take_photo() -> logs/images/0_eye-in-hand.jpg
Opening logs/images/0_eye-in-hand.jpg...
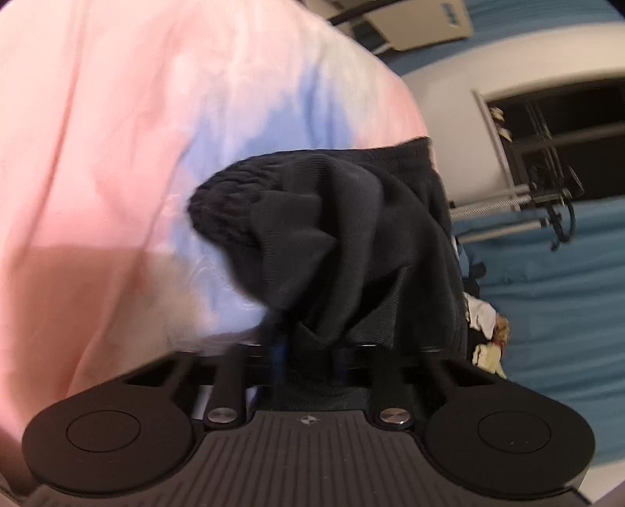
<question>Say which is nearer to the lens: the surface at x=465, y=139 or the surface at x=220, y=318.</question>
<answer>The surface at x=220, y=318, by the look of it.</answer>
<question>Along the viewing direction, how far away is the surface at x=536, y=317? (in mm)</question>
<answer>Estimated at 1165 millimetres.</answer>
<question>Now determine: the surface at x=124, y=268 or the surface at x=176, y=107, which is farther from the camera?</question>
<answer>The surface at x=176, y=107 is the more distant one.</answer>
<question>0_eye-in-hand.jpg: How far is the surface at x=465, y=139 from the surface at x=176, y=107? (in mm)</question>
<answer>1581 millimetres or so.</answer>
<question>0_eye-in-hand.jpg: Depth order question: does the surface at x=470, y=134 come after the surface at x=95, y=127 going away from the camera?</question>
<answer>Yep.</answer>
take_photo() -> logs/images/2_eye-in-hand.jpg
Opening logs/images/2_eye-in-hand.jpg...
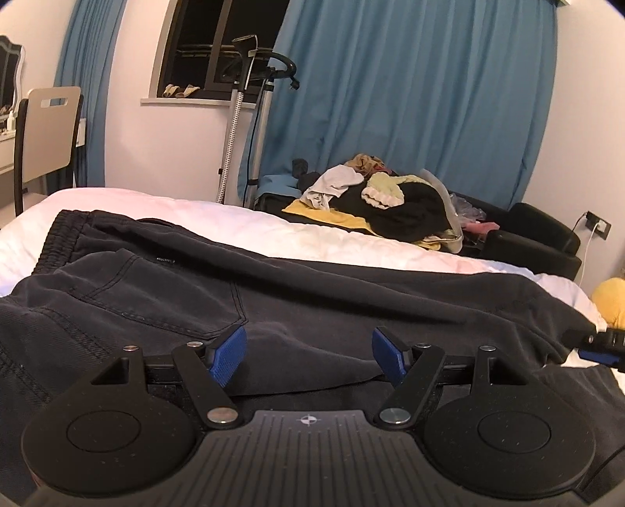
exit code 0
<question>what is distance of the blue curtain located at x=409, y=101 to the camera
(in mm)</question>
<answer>Approximately 1302 millimetres.</answer>
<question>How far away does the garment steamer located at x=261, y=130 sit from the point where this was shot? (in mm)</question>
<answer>Maybe 1084 millimetres.</answer>
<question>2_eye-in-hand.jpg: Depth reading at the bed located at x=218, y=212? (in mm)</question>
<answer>About 531 millimetres.</answer>
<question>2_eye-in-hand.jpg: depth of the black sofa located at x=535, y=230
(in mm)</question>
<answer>1295 millimetres from the camera.</answer>
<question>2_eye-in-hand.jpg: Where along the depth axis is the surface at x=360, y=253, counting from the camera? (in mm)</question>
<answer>The depth is 526 millimetres.</answer>
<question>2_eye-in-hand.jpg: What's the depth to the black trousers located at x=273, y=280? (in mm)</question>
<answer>Estimated at 351 millimetres.</answer>
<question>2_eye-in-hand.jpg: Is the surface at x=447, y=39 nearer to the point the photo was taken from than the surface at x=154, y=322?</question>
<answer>Nope.</answer>
